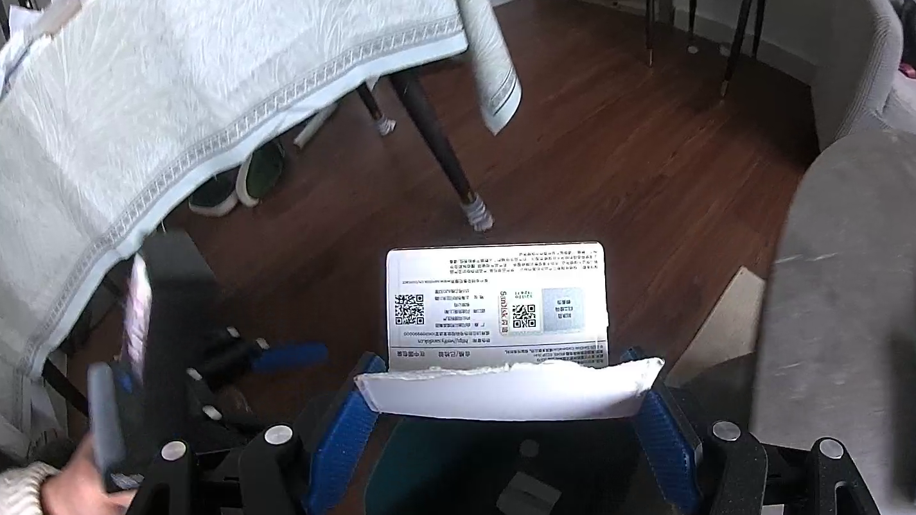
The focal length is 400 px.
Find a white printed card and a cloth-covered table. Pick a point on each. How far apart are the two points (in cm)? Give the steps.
White printed card: at (496, 310), depth ≈ 11.5 cm
Cloth-covered table: at (214, 40), depth ≈ 28.6 cm
Difference across the image ≈ 37.9 cm
Depth difference = 28.6 − 11.5 = 17.1 cm
Straight-line distance = √(difference across the image² + depth difference²) = √(37.9² + 17.1²) = 41.6 cm
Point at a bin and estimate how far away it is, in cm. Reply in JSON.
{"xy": [413, 464], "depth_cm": 37.8}
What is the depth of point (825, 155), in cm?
16.6
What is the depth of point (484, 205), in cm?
82.7
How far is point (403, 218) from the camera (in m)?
0.91
